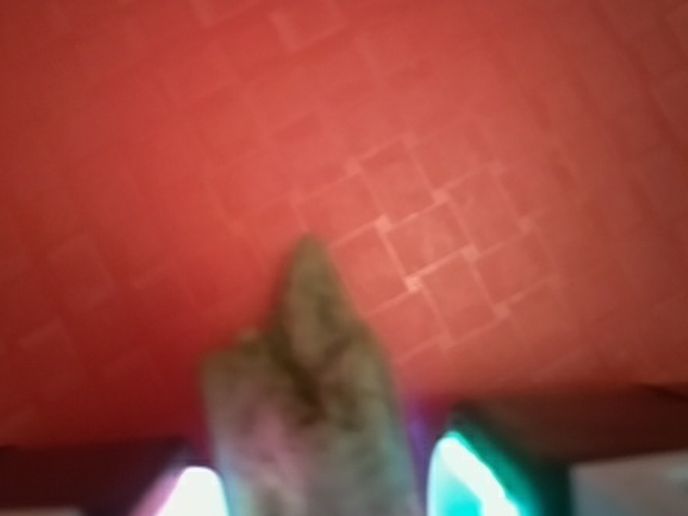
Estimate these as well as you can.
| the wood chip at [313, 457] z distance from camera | 6.0 cm |
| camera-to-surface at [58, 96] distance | 6.1 cm |
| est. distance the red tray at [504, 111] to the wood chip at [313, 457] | 4.7 cm |
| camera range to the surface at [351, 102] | 6.3 cm |
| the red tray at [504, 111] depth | 6.3 cm |
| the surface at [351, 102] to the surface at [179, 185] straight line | 2.3 cm |
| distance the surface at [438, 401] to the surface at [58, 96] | 5.9 cm |
